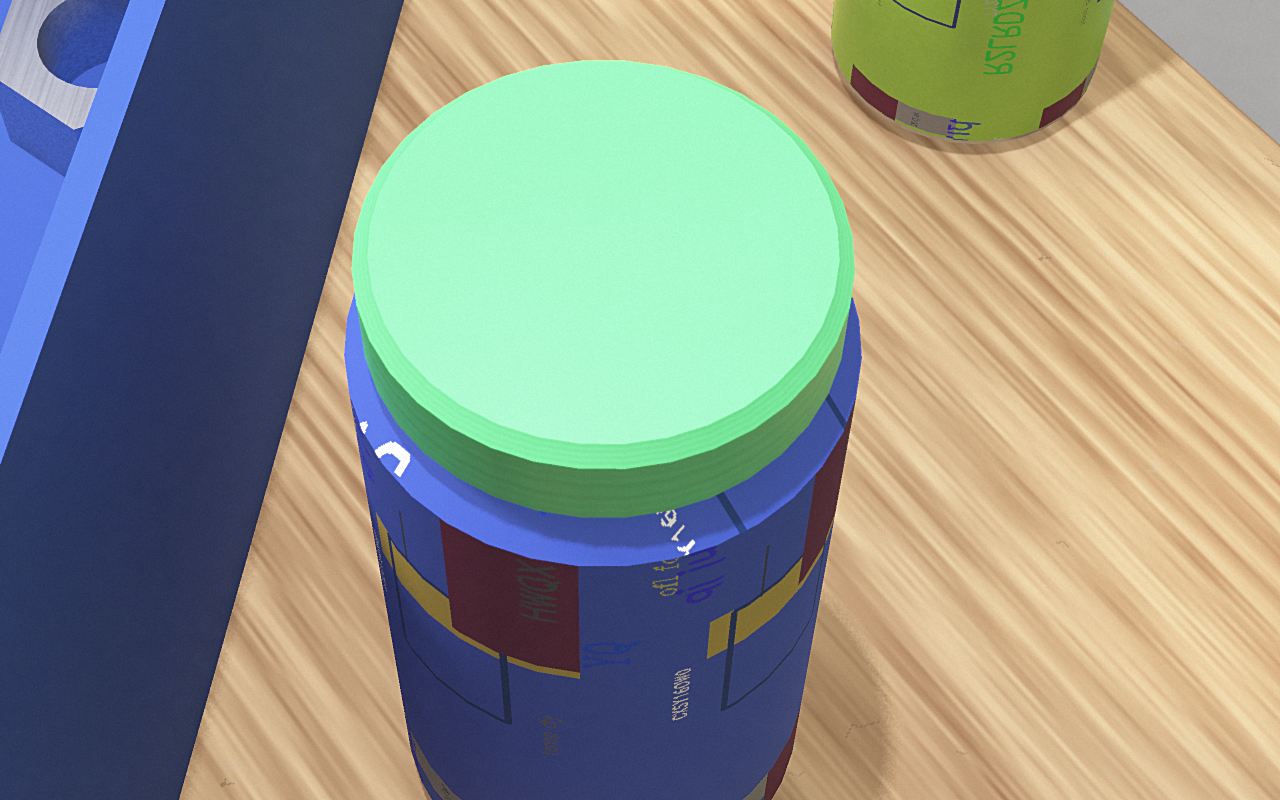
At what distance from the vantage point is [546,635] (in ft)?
0.92

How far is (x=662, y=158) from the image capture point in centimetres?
27.1

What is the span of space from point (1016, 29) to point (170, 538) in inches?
7.01

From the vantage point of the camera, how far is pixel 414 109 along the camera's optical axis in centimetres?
44.7

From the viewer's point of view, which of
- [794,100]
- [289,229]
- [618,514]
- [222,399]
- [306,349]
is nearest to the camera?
[618,514]

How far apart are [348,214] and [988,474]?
0.13 meters

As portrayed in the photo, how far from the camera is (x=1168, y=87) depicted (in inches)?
17.82

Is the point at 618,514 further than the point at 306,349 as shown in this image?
No

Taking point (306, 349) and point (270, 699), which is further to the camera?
point (306, 349)

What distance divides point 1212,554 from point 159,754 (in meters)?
0.18

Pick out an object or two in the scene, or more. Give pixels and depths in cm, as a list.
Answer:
- jar (602, 431): 25.1 cm

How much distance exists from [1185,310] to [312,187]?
0.533ft

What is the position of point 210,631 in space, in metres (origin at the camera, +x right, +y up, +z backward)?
(-0.071, -0.038, -0.375)

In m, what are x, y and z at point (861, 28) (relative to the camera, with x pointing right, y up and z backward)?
(0.042, 0.070, -0.430)

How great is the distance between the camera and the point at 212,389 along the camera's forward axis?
0.35 metres

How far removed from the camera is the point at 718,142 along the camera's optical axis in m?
0.27

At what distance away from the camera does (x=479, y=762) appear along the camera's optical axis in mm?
326

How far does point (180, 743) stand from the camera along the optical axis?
0.36 m
